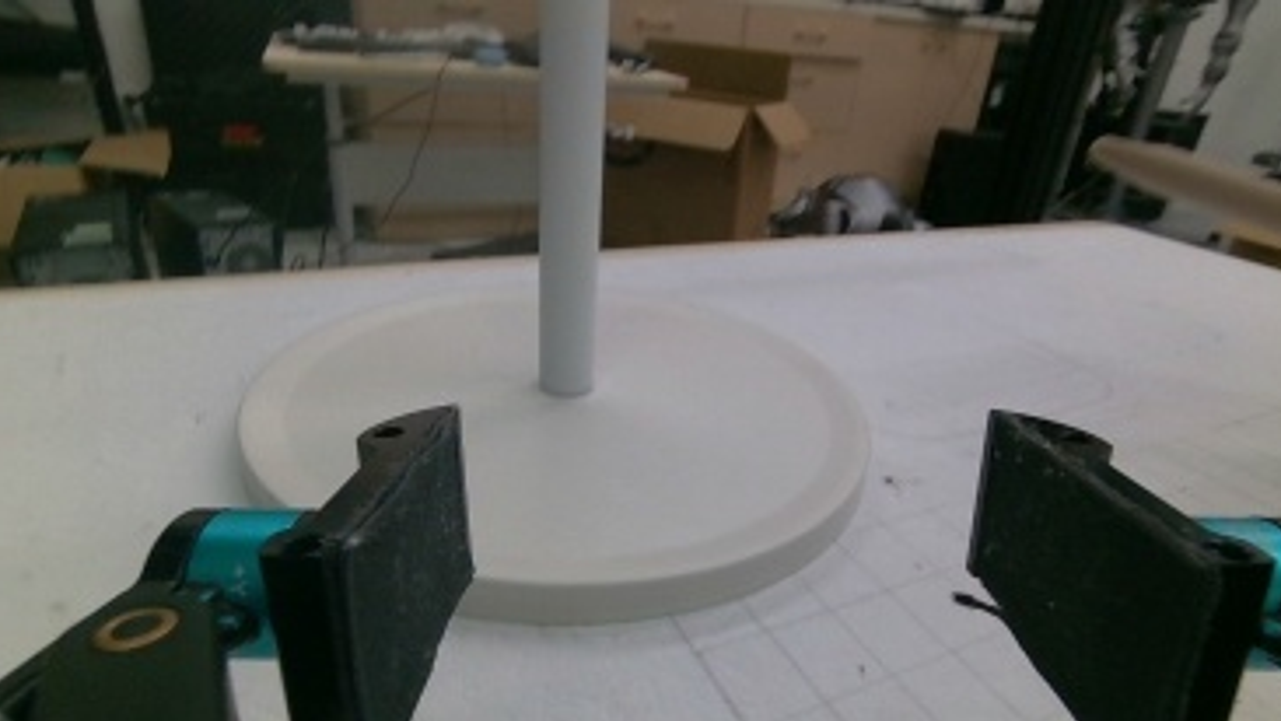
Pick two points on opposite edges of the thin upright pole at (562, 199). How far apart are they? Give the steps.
Actual size ≈ 1.8 cm
Edge pixels: (540, 199), (600, 199)
Size in pixels = 600 - 540 = 60 px
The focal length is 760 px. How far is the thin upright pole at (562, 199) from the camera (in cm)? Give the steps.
Distance from the camera = focal length * actual size / size in pixels = 760 * 1.8 / 60 = 22.8 cm
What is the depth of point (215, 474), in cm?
22.9
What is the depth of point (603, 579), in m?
0.186
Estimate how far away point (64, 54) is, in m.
2.291
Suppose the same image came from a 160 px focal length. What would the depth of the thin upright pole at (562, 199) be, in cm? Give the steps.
Distance from the camera = focal length * actual size / size in pixels = 160 * 1.8 / 60 = 4.8 cm
